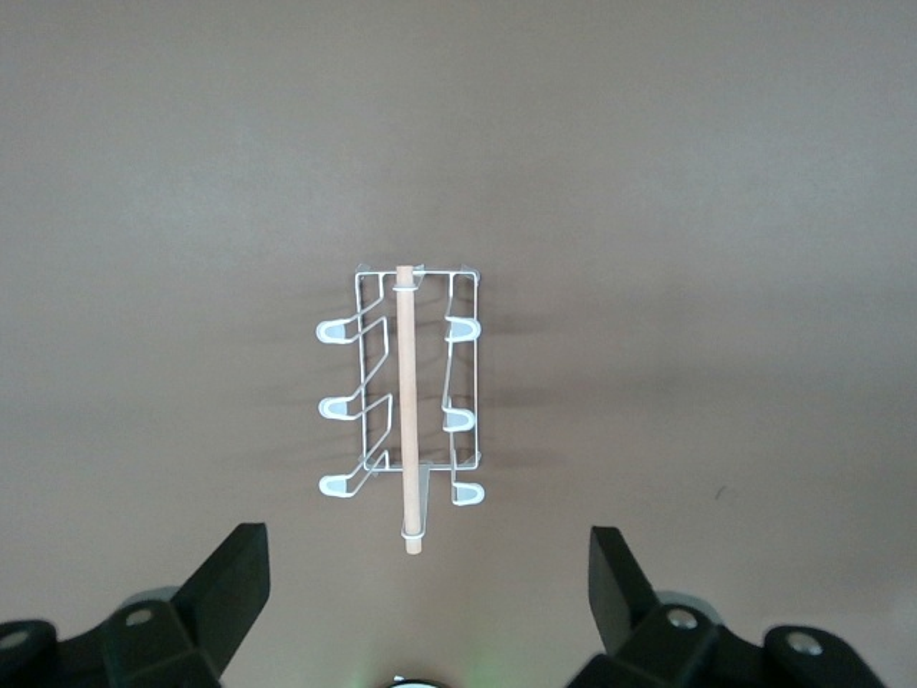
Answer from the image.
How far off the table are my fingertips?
18.5 in.
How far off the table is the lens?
24.4 in.
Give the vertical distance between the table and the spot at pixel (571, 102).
0.0 in.
